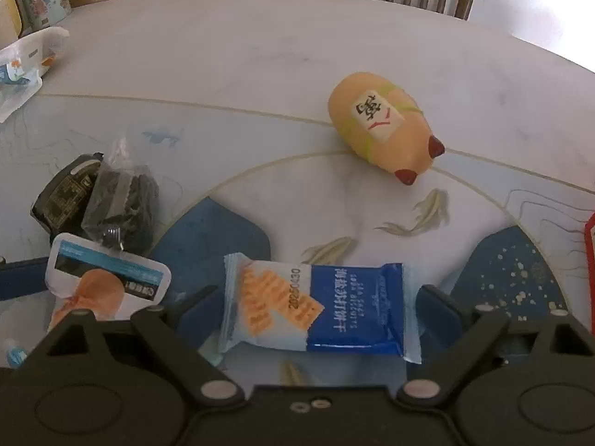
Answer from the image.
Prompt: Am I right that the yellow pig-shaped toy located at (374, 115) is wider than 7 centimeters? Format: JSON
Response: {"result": false}

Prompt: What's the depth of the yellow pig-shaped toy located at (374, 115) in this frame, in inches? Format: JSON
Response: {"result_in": 7.1}

